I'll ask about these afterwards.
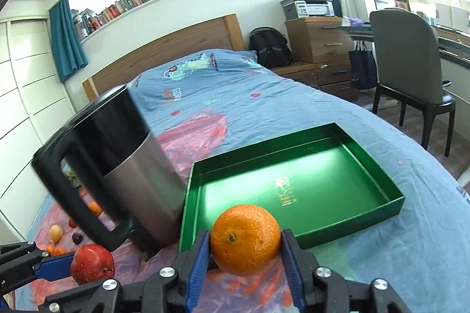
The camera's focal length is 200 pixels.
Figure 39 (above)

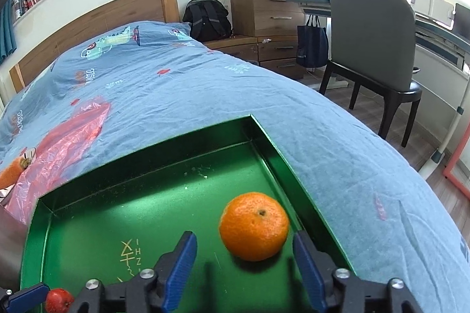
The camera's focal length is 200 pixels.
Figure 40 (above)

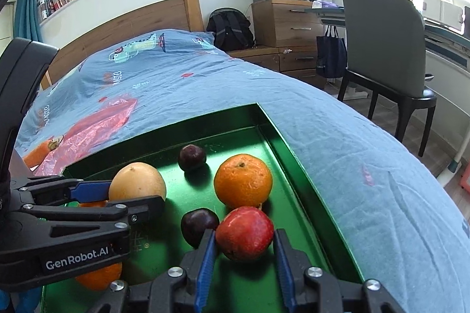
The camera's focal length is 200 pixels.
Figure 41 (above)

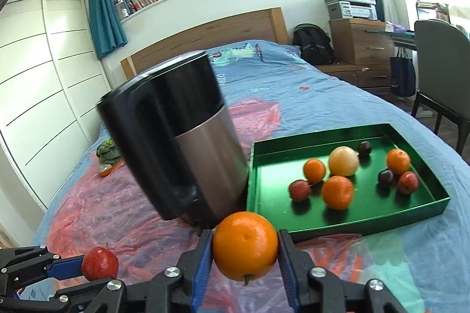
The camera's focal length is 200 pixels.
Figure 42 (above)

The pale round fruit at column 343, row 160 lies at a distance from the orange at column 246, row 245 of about 241 mm.
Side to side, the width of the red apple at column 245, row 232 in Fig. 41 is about 34 mm.
